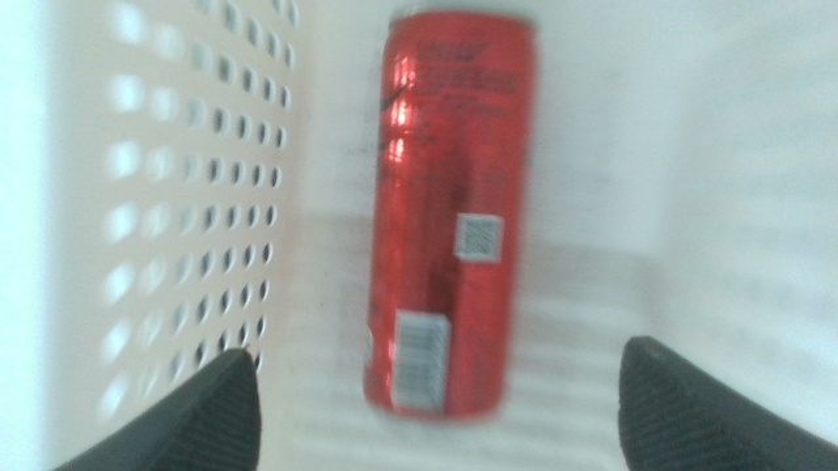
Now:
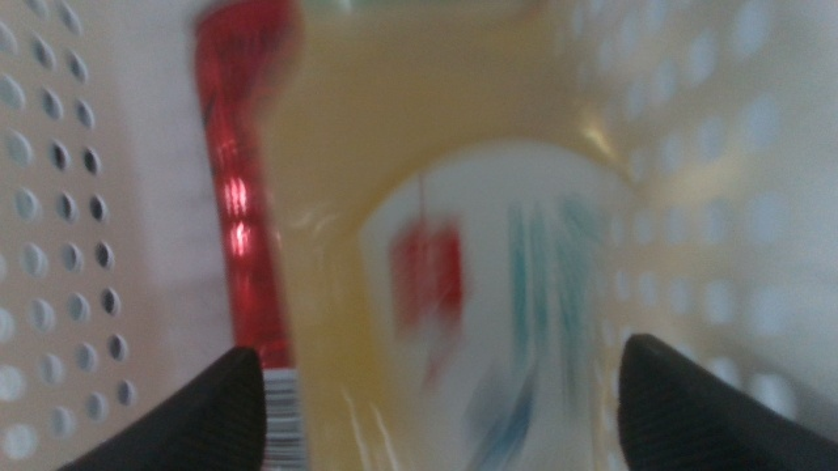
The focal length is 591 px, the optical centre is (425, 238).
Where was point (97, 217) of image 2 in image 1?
[278, 147]
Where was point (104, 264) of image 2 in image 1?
[273, 186]
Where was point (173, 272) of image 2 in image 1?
[318, 205]
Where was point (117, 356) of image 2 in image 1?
[264, 262]
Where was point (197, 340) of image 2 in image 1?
[321, 265]
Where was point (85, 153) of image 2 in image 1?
[284, 92]
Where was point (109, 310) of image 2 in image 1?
[267, 224]
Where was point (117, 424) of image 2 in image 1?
[251, 316]
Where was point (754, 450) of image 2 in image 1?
on the gripper
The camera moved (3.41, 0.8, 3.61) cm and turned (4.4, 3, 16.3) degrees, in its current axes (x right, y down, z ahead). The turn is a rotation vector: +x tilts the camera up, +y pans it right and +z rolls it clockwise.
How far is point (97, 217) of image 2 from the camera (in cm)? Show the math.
Match in image 1: (278, 147)
Lens distortion: small
Corrected for the turn = (278, 147) rotated by (-4.4, -3, -16.3) degrees = (233, 241)
Parallax in x = 233 - 97 = 136 px
Pixels from centre = 233 - 425 = -192 px
Depth = (focal length * move right - pixels from centre * move ahead) / parallax = (591 * 3.41 - (-192) * 3.61) / 136 = (2015.31 - (-693.12)) / 136 = 2708.43 / 136 = 19.9 cm
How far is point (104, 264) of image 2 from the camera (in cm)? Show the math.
Match in image 1: (273, 186)
Lens distortion: small
Corrected for the turn = (273, 186) rotated by (-4.4, -3, -16.3) degrees = (238, 280)
Parallax in x = 238 - 104 = 134 px
Pixels from centre = 238 - 425 = -187 px
Depth = (focal length * move right - pixels from centre * move ahead) / parallax = (591 * 3.41 - (-187) * 3.61) / 134 = (2015.31 - (-675.07)) / 134 = 2690.38 / 134 = 20.1 cm
